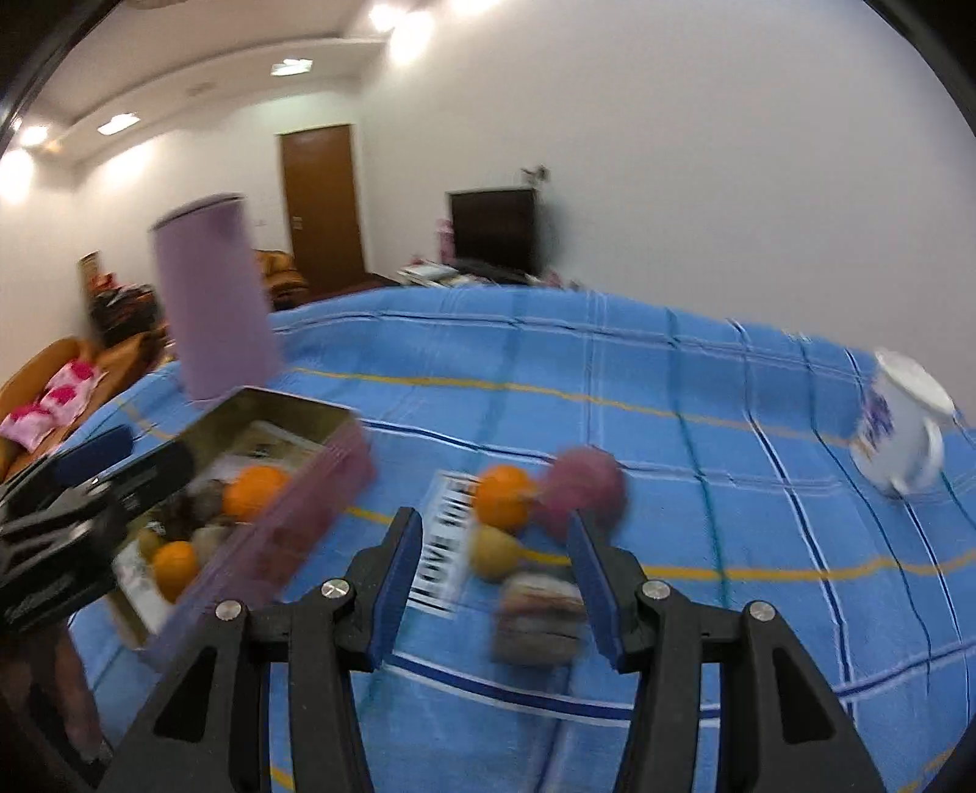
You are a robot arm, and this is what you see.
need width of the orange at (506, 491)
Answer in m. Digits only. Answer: 0.030
